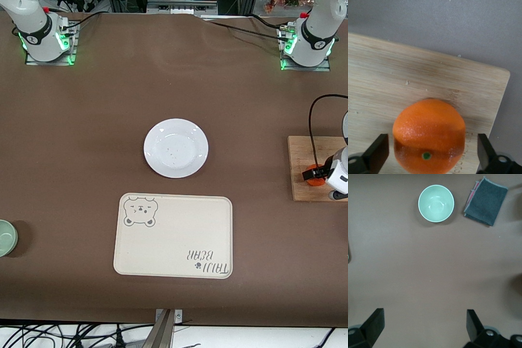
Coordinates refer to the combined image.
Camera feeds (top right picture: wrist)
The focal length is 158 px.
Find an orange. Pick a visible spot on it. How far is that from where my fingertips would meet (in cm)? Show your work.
Where the fingertips would meet: at (433, 137), depth ≈ 16.4 cm
Orange: at (429, 131), depth ≈ 13.4 cm
Ahead = object depth − fingertip depth = 13.4 − 16.4 = -3.0 cm
Right of the fingertips ≈ -0.2 cm
Down from the fingertips ≈ -1.7 cm
Distance = √(ahead² + right² + down²) = √((-3.0)² + (-0.2)² + (-1.7)²) = 3.5 cm
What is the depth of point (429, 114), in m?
0.144
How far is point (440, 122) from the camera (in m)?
0.140
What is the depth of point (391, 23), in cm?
17.5
